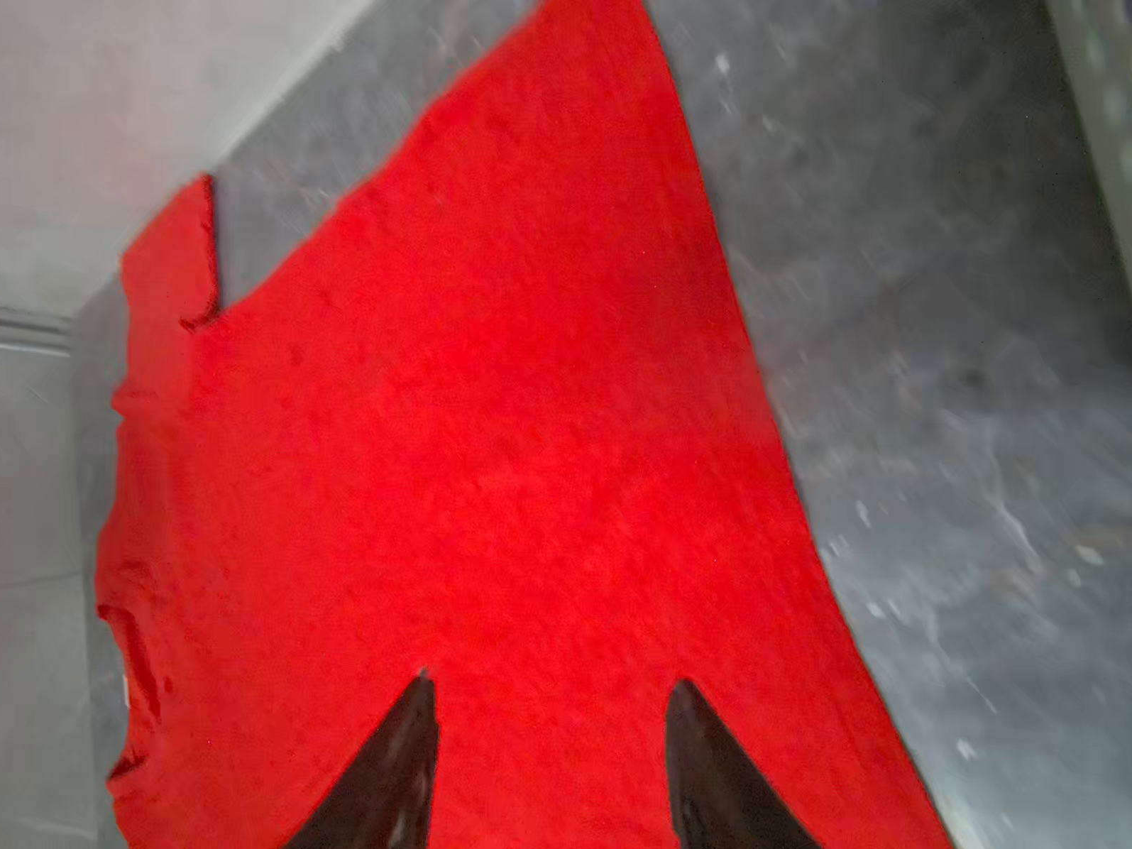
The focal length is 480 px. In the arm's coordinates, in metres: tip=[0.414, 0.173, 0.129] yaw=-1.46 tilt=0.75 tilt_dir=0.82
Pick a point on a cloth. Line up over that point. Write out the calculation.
Cloth: pixel (451, 459)
Going straight down, the gripper lands at: (695, 577)
Error right in the picture ≈ -0.129 m
Error up in the picture ≈ 0.046 m
Picture right, in the arm's axes = (cos(yaw), sin(yaw)) = (cos(-1.46), sin(-1.46)) = (0.111, -0.994)
Picture up, in the arm's axes = (-sin(yaw), cos(yaw)) = (0.994, 0.111)
Move = error right · picture right + error up · picture up = -0.129 · (0.111, -0.994) + 0.046 · (0.994, 0.111) = (0.031, 0.133) m
Target = tip + move = (0.414, 0.173) + (0.031, 0.133) = (0.445, 0.306) m
Length of the move = √(0.031² + 0.133²) = 0.137 m
Lined up to begin with (within 0.02 m)? 0.137 ≥ 0.02, so no
